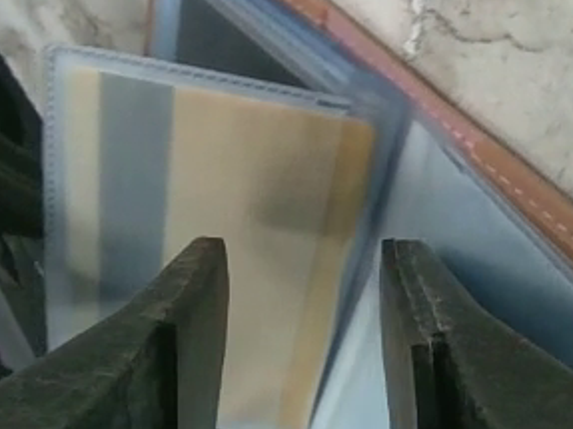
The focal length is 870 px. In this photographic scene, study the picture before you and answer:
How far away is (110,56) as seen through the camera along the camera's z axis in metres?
0.151

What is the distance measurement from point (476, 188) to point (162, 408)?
6.1 cm

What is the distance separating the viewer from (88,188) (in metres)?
0.165

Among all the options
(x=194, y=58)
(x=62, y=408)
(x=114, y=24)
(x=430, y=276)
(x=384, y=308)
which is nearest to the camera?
(x=62, y=408)

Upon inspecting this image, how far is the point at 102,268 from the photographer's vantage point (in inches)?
6.88

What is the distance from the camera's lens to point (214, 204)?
0.164m

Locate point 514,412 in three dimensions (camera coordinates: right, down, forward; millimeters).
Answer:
(20, 17, 74)

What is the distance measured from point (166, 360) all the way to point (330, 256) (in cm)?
6.8

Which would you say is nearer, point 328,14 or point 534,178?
point 534,178

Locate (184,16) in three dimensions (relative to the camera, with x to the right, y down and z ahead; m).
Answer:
(-0.021, -0.042, 0.182)

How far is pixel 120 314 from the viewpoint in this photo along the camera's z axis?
10.9cm

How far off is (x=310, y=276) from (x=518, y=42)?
0.066 metres

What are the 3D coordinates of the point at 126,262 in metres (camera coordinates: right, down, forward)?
(-0.031, 0.009, 0.173)

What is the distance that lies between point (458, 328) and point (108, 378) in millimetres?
40

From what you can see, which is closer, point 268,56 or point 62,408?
point 62,408

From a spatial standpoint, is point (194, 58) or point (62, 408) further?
point (194, 58)

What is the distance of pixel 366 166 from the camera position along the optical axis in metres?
0.156

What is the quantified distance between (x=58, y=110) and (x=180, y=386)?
0.066 meters

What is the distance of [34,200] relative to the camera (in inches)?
7.03

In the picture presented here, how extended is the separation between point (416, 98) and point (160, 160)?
48 millimetres

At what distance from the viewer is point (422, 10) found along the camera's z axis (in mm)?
142

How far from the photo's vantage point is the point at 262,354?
7.27 inches

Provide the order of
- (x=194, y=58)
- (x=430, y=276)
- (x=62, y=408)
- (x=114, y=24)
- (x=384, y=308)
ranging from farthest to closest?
1. (x=114, y=24)
2. (x=194, y=58)
3. (x=384, y=308)
4. (x=430, y=276)
5. (x=62, y=408)
